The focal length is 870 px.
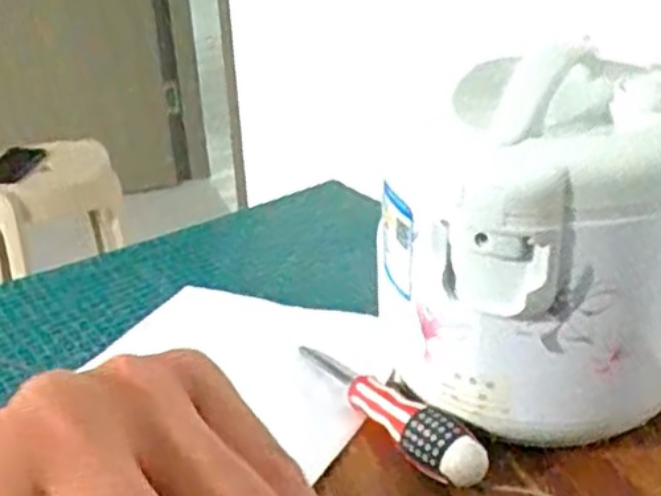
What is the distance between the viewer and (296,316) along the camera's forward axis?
68.9 centimetres

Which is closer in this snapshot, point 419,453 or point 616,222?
point 616,222

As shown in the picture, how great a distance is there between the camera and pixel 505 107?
479mm

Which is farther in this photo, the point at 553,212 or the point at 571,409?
the point at 571,409

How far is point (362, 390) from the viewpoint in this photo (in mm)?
583

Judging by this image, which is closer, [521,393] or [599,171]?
[599,171]

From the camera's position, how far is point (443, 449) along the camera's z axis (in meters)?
0.514

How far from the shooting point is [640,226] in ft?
1.519

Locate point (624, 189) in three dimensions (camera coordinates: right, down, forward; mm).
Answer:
(153, -30, 452)

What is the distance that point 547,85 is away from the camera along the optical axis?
48.2cm

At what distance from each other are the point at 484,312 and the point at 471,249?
4.2 centimetres

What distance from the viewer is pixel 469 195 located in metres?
0.443

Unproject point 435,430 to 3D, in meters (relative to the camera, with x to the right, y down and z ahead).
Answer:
(0.063, 0.109, 0.521)

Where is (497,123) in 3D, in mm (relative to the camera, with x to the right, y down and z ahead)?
(90, -67, 469)

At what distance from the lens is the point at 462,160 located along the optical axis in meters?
0.460

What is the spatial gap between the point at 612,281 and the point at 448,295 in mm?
91

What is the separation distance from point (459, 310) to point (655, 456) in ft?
0.523

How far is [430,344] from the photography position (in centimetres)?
53.3

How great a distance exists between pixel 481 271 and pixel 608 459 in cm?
15.5

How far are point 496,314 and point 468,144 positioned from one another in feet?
0.315
